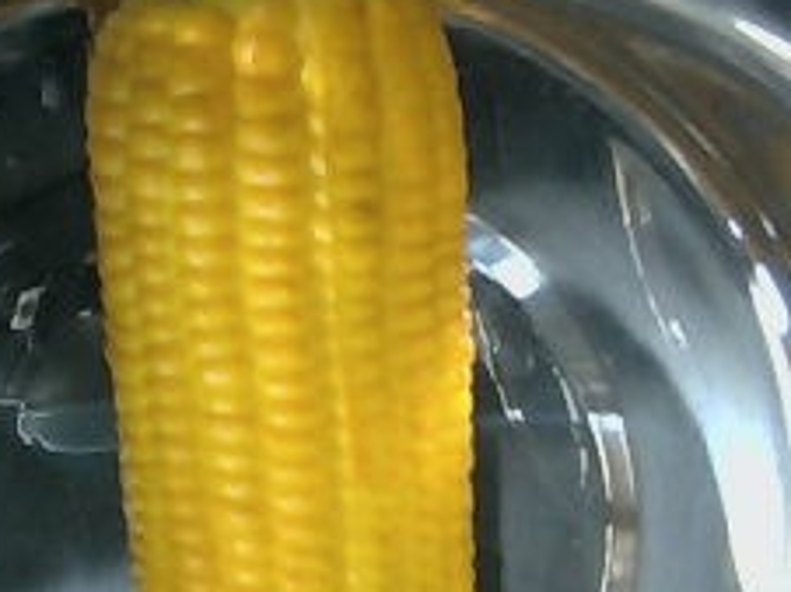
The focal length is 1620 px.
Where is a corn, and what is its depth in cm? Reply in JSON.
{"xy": [271, 110], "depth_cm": 19.8}
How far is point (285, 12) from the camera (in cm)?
19.8
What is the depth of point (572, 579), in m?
0.272
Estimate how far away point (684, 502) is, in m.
0.262
